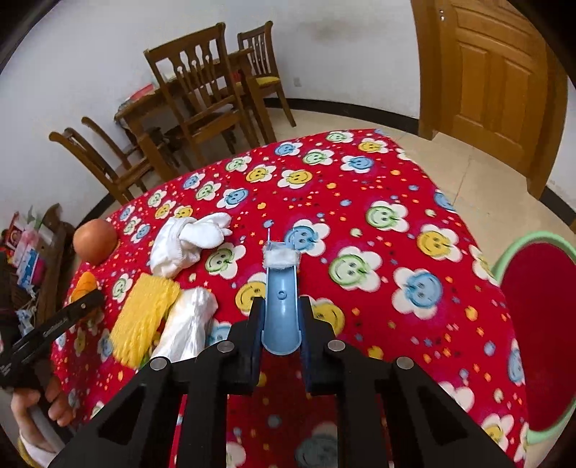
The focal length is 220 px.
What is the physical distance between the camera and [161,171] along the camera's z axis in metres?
1.008

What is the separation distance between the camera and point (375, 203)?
0.187m

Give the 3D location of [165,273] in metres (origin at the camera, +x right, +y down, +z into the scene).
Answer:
(-0.105, 0.024, 0.178)

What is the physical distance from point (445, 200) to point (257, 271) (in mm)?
185

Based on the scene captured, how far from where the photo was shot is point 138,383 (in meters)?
0.051

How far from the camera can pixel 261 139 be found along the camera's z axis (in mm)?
1471

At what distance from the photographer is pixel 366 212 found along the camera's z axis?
0.183 metres

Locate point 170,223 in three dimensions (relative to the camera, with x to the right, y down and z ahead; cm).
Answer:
(-11.2, -2.3, 20.1)

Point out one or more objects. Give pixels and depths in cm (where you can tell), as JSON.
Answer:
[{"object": "foam fruit net", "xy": [145, 316]}, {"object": "green-rimmed basin", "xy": [504, 264]}, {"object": "crumpled clear plastic wrapper", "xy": [189, 325]}, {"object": "orange peel", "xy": [83, 284]}, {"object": "white fuzzy strip", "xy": [280, 259], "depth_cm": 12.8}, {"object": "apple", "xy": [95, 241], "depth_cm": 23.6}]

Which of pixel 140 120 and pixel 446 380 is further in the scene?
pixel 140 120

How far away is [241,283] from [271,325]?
71 mm

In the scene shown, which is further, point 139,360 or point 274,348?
point 139,360

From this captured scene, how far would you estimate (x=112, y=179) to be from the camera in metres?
1.036

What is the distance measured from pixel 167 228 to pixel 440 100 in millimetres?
1713

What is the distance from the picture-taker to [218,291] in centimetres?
17.1

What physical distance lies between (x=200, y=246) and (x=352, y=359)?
0.456 ft

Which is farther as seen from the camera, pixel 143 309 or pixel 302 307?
pixel 143 309

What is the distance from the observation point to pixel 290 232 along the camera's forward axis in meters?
0.190
